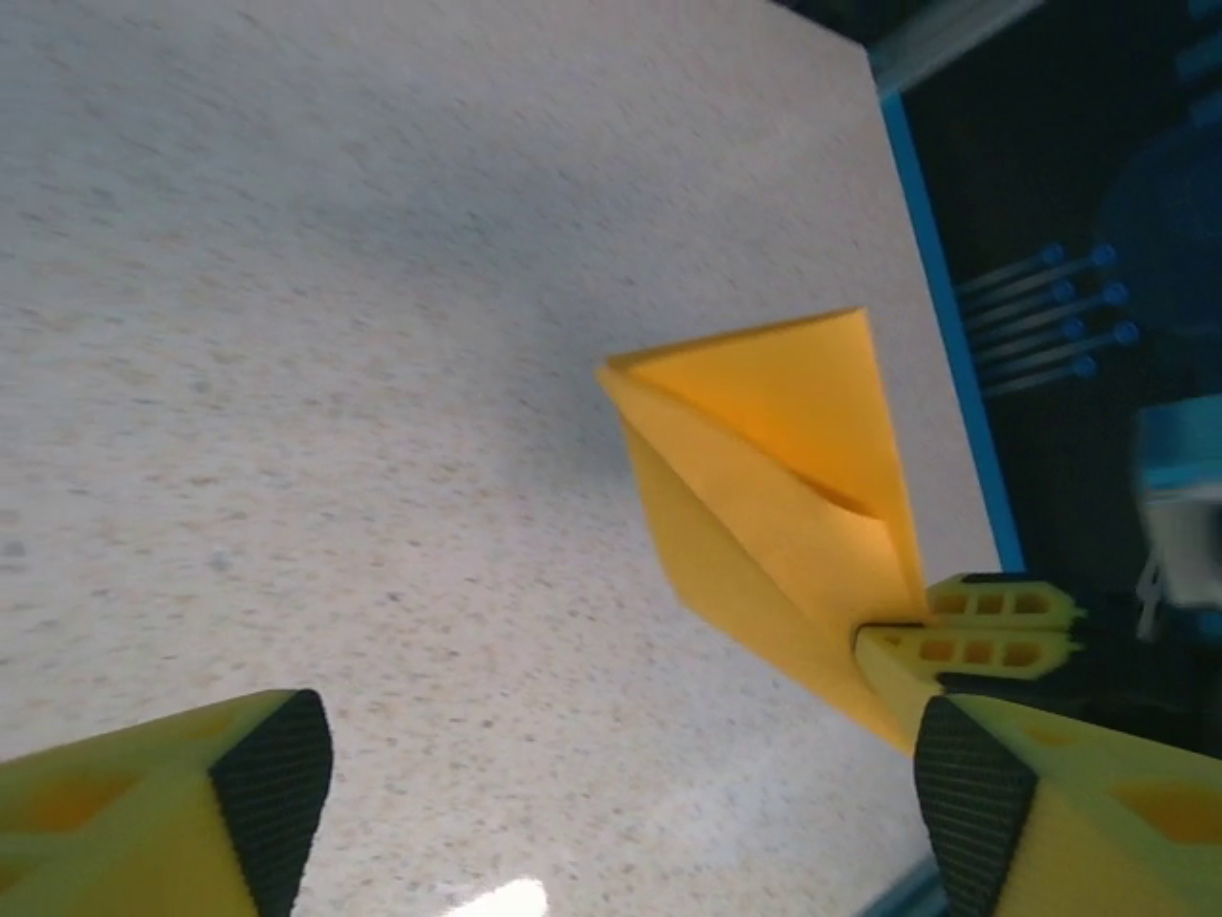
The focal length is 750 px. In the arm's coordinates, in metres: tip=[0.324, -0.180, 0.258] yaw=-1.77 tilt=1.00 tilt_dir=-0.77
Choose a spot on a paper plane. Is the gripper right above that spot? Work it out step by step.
Paper plane: at (764, 478)
Spot straight below the gripper: (205, 707)
Offset right in the image ≈ 0.114 m
Offset up in the image ≈ 0.069 m
Image right, in the arm's axes = (cos(yaw), sin(yaw)) = (cos(-1.77), sin(-1.77)) = (-0.198, -0.980)
Image up, in the arm's axes = (-sin(yaw), cos(yaw)) = (0.980, -0.198)
Move = offset right × image right + offset up × image up = 0.114 × (-0.198, -0.980) + 0.069 × (0.980, -0.198) = (0.045, -0.125) m
Target = tip + move = (0.324, -0.180) + (0.045, -0.125) = (0.369, -0.305) m
Distance to move = √(0.045² + (-0.125)²) = 0.133 m
Lined up (within 0.02 m)? 0.133 ≥ 0.02, so no
